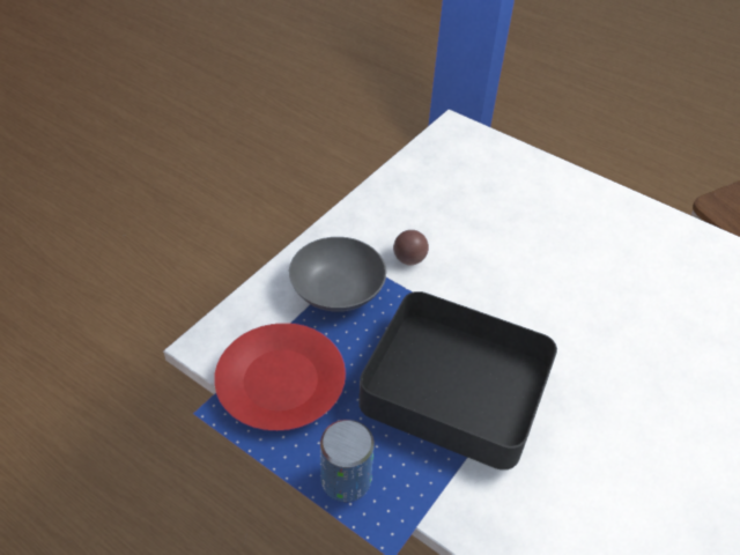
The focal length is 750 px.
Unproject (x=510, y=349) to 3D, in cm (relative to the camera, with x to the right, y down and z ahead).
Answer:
(24.0, 12.3, 128.7)

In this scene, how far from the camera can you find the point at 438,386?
123.0 cm

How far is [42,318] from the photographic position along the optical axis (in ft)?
7.356

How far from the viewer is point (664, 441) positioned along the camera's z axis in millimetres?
1181

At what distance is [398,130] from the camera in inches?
115.71

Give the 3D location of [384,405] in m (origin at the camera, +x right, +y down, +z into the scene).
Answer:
(0.022, 0.194, 1.146)

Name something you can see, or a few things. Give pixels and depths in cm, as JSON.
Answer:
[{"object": "ball", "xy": [411, 246], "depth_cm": 137.0}, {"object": "plate", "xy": [279, 376], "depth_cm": 123.1}, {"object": "bowl", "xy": [338, 273], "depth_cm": 139.1}, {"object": "can", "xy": [346, 460], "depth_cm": 101.4}]

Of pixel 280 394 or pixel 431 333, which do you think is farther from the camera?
pixel 431 333

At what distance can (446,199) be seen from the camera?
5.082ft

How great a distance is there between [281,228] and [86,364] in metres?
0.768

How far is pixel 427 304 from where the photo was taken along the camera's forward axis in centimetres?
130.1

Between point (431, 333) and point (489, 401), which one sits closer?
point (489, 401)

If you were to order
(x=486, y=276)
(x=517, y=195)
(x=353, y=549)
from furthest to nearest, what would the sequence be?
(x=353, y=549) > (x=517, y=195) > (x=486, y=276)

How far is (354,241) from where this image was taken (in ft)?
4.556

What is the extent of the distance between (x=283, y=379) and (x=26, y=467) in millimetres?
1053

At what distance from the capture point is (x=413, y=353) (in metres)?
1.275

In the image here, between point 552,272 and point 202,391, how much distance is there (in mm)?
1097

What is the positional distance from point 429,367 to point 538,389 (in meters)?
0.180
